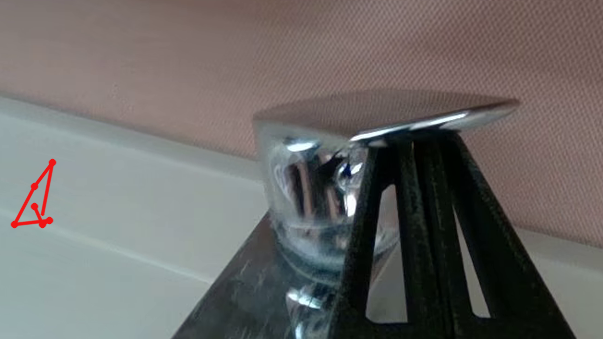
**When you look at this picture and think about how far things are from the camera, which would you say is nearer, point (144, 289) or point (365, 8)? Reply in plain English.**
Between point (144, 289) and point (365, 8), the one more in the foreground is point (365, 8).

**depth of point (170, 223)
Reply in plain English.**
The range from the camera to point (170, 223) is 29.8cm.

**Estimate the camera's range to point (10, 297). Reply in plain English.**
The camera sees point (10, 297) at a depth of 29.9cm.

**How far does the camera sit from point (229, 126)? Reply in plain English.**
The distance between the lens and point (229, 126) is 27.8cm.

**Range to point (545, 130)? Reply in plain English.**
The z-distance from the camera to point (545, 130) is 20.5cm.

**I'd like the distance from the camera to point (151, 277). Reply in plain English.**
Point (151, 277) appears at a camera distance of 30.2cm.

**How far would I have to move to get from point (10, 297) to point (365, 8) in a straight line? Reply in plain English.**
Point (365, 8) lies at a distance from point (10, 297) of about 21.6cm.

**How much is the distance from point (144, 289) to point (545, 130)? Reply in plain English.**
The actual distance between point (144, 289) and point (545, 130) is close to 20.0cm.

